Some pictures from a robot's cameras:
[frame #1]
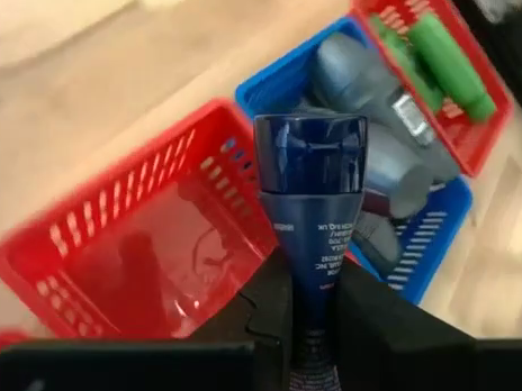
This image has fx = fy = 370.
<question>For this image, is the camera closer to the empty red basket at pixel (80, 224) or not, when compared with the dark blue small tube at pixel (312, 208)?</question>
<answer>nope</answer>
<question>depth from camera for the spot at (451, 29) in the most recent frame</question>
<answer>29.7 centimetres</answer>
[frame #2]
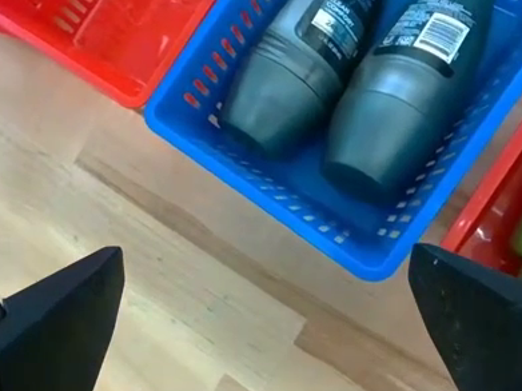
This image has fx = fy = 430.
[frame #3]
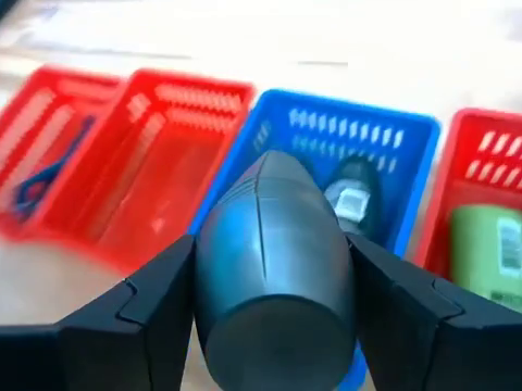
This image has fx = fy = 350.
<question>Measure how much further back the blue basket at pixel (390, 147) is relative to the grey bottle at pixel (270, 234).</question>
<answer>15.0 centimetres</answer>
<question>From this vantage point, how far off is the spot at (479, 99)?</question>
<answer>26.7 centimetres</answer>
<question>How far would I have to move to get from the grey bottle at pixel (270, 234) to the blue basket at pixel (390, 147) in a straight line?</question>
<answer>17.6 centimetres</answer>
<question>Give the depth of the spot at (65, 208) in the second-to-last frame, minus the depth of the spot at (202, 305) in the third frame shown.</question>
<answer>15.8 centimetres</answer>
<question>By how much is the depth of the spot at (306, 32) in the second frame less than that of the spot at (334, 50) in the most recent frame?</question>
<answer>14.2 centimetres</answer>
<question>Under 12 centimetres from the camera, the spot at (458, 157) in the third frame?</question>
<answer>nope</answer>
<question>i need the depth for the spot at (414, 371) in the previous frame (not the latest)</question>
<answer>19.2 centimetres</answer>
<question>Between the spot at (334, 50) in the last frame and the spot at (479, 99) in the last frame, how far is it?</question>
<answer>12.5 centimetres</answer>
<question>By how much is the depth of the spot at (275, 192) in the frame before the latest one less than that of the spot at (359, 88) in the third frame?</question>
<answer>12.0 centimetres</answer>
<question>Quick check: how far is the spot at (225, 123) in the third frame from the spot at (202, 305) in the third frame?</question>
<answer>23.3 centimetres</answer>
